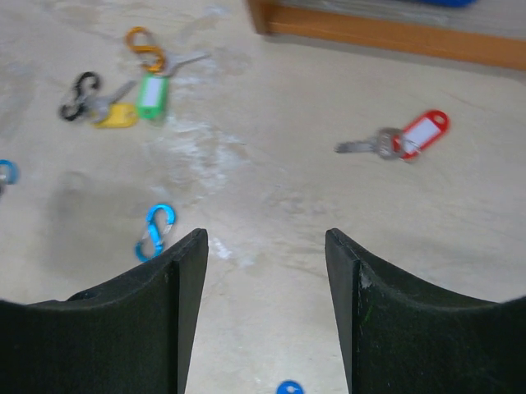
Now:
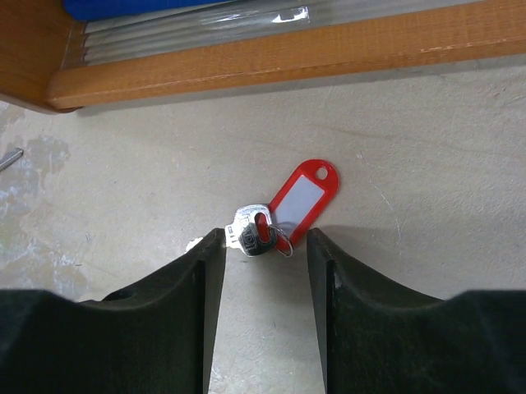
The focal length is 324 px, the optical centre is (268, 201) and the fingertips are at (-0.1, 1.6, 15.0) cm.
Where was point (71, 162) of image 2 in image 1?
[251, 71]
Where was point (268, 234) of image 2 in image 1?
[399, 147]
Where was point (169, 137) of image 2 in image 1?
[338, 73]
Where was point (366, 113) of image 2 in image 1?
[473, 91]
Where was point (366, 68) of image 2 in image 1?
[493, 64]
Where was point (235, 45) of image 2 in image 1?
[419, 27]
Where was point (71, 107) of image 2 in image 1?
[280, 32]
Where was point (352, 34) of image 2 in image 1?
[493, 42]
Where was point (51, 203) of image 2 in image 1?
[227, 97]
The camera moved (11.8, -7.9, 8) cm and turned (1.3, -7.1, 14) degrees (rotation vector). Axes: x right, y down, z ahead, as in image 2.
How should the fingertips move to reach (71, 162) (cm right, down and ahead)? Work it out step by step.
Same point in image 1: (251, 71)
Lens distortion: small
Without the rotation = (251, 71) rotated by (-1.3, 7.1, -14) degrees = (261, 83)
Disparity in x = 261 - 71 = 190 px
Pixels from centre = 261 - 268 = -7 px
Depth = (focal length * move right - pixels from centre * move ahead) / disparity = (324 * 11.8 - (-7) * 8) / 190 = (3823.2 - (-56)) / 190 = 3879.2 / 190 = 20.4 cm
Right of the camera ~ -12.6 cm
Down from the camera ~ -2.5 cm
Offset = (right, down, depth) - fingertips = (-12.6, -2.5, 20.4) - (-0.1, 1.6, 15.0) = (-12.5, -4.1, 5.4) cm
If I closed now, would that point be between the fingertips? no
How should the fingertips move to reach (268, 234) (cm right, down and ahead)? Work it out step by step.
Same point in image 1: (399, 147)
Lens distortion: small
Without the rotation = (399, 147) rotated by (-1.3, 7.1, -14) degrees = (430, 115)
Disparity in x = 430 - 268 = 162 px
Pixels from centre = 430 - 268 = 162 px
Depth = (focal length * move right - pixels from centre * move ahead) / disparity = (324 * 11.8 - 162 * 8) / 162 = (3823.2 - 1296) / 162 = 2527.2 / 162 = 15.6 cm
Right of the camera = (x - centre x) * depth / focal length = (268 - 268) * 15.6 / 324 = 0.0 cm
Down from the camera = (y - centre y) * depth / focal length = (234 - 201) * 15.6 / 324 = 1.6 cm
Offset = (right, down, depth) - fingertips = (0.0, 1.6, 15.6) - (-0.1, 1.6, 15.0) = (0.1, 0.0, 0.6) cm
If I closed now, would that point be between the fingertips? yes
